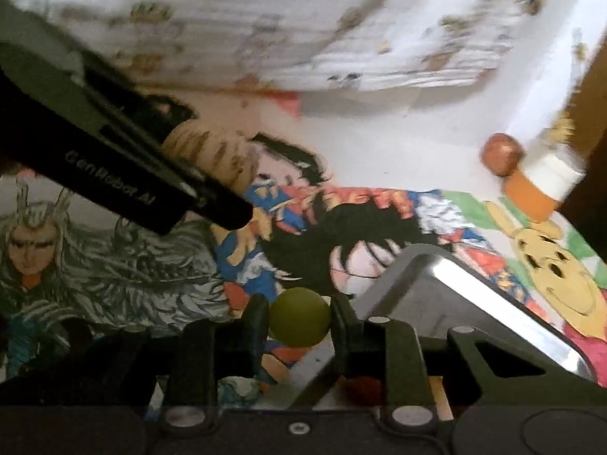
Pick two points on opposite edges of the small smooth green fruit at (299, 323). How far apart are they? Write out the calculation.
Real size ≈ 2.2 cm
Edges: (299, 287), (299, 347)
Apparent size = 347 - 287 = 60 px
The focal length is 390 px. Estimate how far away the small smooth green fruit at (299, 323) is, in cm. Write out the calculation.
Depth = focal length × real size / apparent size = 390 × 2.2 / 60 = 14.3 cm
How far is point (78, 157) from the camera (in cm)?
9.9
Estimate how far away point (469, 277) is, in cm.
28.1
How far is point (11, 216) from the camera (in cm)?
18.2
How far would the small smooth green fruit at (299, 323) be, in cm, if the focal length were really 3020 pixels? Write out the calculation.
Depth = focal length × real size / apparent size = 3020 × 2.2 / 60 = 110.7 cm
